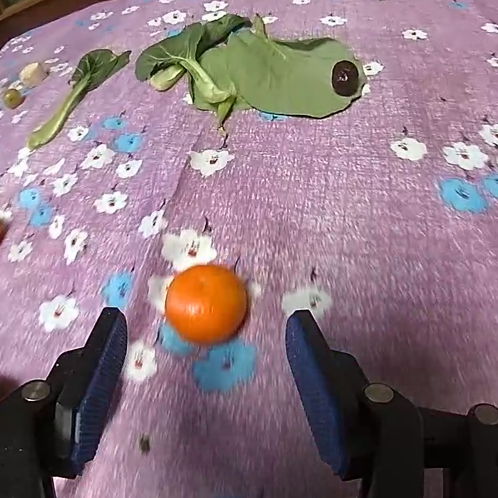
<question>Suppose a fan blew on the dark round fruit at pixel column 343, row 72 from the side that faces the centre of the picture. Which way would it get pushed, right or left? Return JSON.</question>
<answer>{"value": "right"}</answer>
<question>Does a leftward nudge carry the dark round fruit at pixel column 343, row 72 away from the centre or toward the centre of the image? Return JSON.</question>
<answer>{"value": "toward the centre"}</answer>
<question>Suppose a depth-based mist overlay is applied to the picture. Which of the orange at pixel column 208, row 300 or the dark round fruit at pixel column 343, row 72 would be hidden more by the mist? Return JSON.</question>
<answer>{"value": "the dark round fruit"}</answer>
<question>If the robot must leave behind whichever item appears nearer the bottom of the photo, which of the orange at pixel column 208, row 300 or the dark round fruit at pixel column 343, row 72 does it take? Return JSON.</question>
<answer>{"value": "the dark round fruit"}</answer>
